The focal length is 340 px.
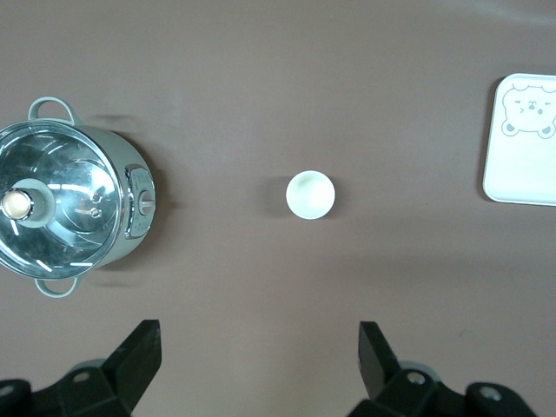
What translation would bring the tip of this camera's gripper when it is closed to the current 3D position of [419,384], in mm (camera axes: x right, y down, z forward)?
(52, -10, -63)

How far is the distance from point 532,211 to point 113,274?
793 mm

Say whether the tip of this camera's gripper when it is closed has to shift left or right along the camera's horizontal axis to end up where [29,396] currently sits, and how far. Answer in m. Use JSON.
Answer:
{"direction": "left", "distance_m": 0.065}

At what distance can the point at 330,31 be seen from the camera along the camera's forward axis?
23.13 inches

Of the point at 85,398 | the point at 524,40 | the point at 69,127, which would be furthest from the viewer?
the point at 524,40

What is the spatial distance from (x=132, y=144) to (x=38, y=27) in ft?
0.871

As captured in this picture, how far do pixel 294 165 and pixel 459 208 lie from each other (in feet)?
1.023

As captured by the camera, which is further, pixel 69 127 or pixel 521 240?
pixel 521 240

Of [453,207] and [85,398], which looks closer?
[85,398]

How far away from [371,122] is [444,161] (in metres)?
0.150

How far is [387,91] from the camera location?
595mm

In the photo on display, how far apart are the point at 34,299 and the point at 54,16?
534 mm

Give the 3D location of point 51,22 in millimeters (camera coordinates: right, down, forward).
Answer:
(-413, -343, 603)

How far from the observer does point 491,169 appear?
0.595 meters

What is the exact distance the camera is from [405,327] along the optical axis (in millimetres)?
639

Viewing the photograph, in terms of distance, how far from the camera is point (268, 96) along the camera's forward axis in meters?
0.603

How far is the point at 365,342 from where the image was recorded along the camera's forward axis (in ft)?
0.454

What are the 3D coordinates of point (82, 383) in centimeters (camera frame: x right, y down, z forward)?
(-6.0, 5.2, 10.1)

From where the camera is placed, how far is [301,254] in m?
0.632

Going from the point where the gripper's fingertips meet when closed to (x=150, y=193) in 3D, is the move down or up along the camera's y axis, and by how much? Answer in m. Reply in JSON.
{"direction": "up", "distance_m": 0.094}

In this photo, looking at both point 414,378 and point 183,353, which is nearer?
point 414,378

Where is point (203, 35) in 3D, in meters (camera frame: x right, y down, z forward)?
(-0.137, -0.316, 0.596)

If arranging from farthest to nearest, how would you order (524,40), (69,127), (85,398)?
(524,40) → (69,127) → (85,398)

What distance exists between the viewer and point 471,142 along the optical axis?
1.963 feet

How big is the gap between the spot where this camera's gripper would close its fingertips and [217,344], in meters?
0.543

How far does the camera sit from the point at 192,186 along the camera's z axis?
626mm

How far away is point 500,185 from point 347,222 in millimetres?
278
